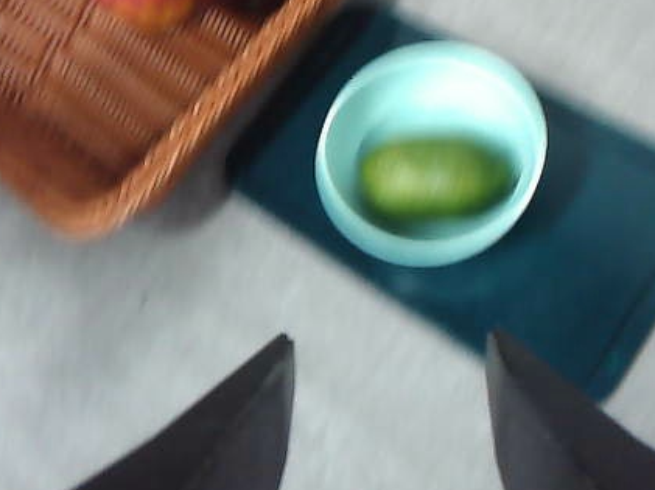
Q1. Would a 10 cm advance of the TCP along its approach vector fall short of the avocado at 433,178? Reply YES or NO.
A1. YES.

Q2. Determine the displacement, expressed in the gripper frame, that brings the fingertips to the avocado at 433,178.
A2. Go 2.4 cm right, 5.6 cm down and 23.9 cm forward.

